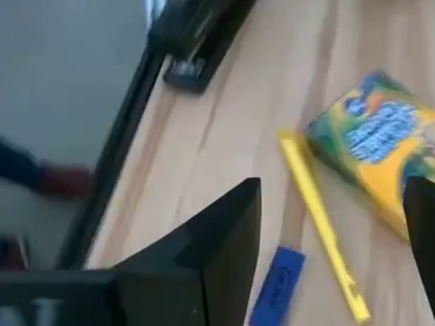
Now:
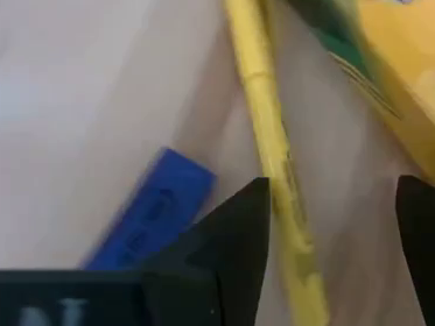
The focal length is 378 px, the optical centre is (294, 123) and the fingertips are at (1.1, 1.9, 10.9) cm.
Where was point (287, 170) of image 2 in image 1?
[337, 246]
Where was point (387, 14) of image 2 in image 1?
[370, 170]
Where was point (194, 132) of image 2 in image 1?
[288, 235]
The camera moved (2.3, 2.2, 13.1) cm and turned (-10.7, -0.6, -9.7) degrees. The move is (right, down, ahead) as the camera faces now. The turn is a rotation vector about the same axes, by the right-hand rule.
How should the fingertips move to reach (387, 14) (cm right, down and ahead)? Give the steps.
In image 1: (370, 170)
Lens distortion: small
Without the rotation = (370, 170) rotated by (10.7, 0.6, 9.7) degrees = (370, 112)
Parallax in y = 112 - 14 = 98 px
Pixels from centre = 112 - 123 = -11 px
Depth = (focal length * move down - pixels from centre * move ahead) / parallax = (378 * 2.2 - (-11) * 13.1) / 98 = (831.6 - (-144.1)) / 98 = 975.7 / 98 = 10.0 cm
Right of the camera = (x - centre x) * depth / focal length = (387 - 294) * 10.0 / 378 = 2.5 cm
Down from the camera = (y - centre y) * depth / focal length = (14 - 123) * 10.0 / 378 = -2.9 cm
From the fingertips = (right, down, depth) - fingertips = (2.5, -2.9, 10.0) - (1.1, 1.9, 10.9) = (1.4, -4.8, -0.9) cm
Would the fingertips close on that exact spot? no
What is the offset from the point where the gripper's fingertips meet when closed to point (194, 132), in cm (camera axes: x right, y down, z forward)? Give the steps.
In image 1: (288, 235)
Lens distortion: small
Without the rotation = (288, 235) rotated by (10.7, 0.6, 9.7) degrees = (280, 160)
Parallax in x = 280 - 194 = 86 px
Pixels from centre = 280 - 294 = -14 px
Depth = (focal length * move right - pixels from centre * move ahead) / parallax = (378 * 2.3 - (-14) * 13.1) / 86 = (869.4 - (-183.4)) / 86 = 1052.8 / 86 = 12.2 cm
Right of the camera = (x - centre x) * depth / focal length = (194 - 294) * 12.2 / 378 = -3.2 cm
Down from the camera = (y - centre y) * depth / focal length = (132 - 123) * 12.2 / 378 = 0.3 cm
From the fingertips = (right, down, depth) - fingertips = (-3.2, 0.3, 12.2) - (1.1, 1.9, 10.9) = (-4.3, -1.6, 1.3) cm
Would the fingertips close on that exact spot? no
